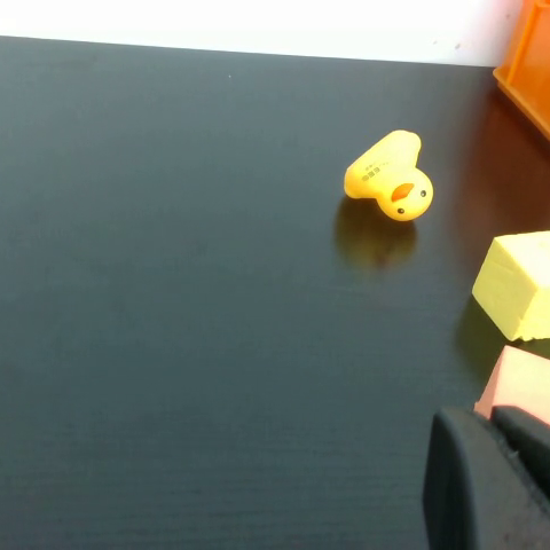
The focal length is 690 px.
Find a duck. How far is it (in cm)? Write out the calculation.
Position in the image: (390, 177)
Endpoints: (379, 205), (415, 133)
Size in the image = sqrt((415 - 379)**2 + (205 - 133)**2) = 80 px
Physical size ~ 4.5 cm
Depth = focal length * physical size / size in the image = 690 * 4.5 / 80 = 38.8 cm
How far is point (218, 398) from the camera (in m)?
0.287
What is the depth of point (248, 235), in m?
0.377
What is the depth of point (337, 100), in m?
0.519
